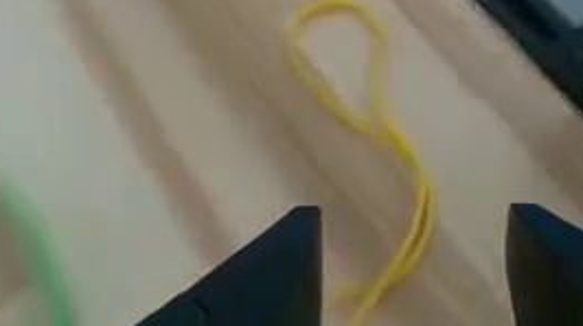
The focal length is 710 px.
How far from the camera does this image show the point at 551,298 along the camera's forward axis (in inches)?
3.37

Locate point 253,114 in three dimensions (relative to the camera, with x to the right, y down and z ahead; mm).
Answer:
(-10, -13, 196)

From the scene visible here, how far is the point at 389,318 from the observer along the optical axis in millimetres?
167

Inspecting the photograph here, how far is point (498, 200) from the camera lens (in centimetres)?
18.1

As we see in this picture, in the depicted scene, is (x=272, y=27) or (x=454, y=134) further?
(x=272, y=27)

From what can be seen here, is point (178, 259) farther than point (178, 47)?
No

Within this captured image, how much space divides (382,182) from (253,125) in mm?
38

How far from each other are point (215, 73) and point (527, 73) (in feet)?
0.296

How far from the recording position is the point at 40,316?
170 millimetres

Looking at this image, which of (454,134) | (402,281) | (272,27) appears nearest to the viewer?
(402,281)

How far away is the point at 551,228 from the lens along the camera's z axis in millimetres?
93

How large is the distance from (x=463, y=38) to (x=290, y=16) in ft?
0.173

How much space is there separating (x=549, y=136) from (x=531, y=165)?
0.036 feet

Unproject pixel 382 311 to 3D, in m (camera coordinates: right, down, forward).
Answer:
(0.022, 0.035, 0.168)

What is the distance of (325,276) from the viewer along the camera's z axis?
173mm

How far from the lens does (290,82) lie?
201mm

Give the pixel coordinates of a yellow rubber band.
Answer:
[424,215]

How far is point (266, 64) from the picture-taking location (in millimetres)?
205
